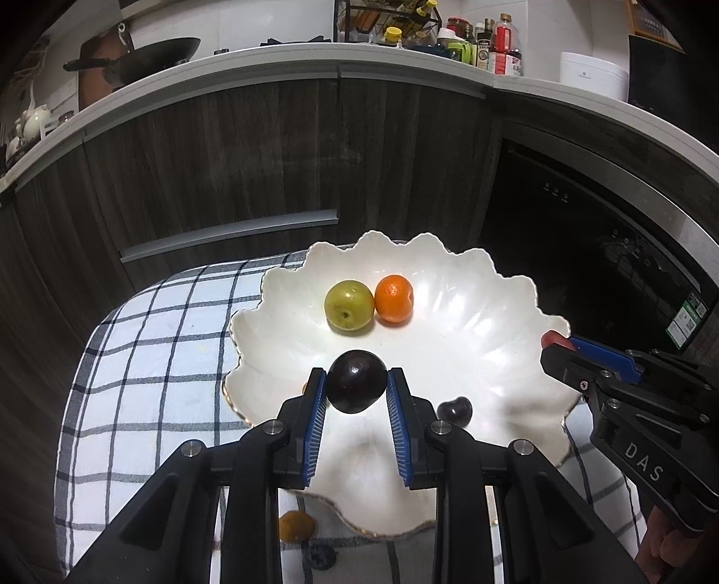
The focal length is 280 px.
distance from camera to the spot at [361, 293] ... 0.25 meters
camera-to-spot at [417, 528] distance ... 0.10 meters
farther of the spot at [269, 243] and the spot at [296, 429] ... The spot at [269, 243]
the spot at [216, 224] depth estimate ... 0.55 meters
